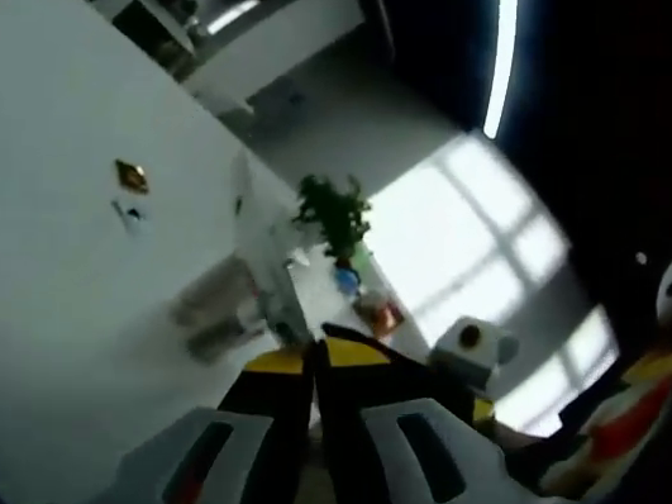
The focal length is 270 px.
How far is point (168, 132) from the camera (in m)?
0.608
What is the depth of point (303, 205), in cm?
109.4
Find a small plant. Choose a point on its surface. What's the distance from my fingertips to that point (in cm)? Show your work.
Where the fingertips would meet: pixel (295, 320), depth ≈ 12.4 cm
Small plant: pixel (329, 208), depth ≈ 105.4 cm
Forward = object depth − fingertip depth = 105.4 − 12.4 = 93.0 cm
Right of the fingertips ≈ 11.4 cm
Down from the fingertips ≈ -8.4 cm
Total distance = √(forward² + right² + down²) = √(93.0² + 11.4² + (-8.4)²) = 94.1 cm
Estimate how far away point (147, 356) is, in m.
0.222
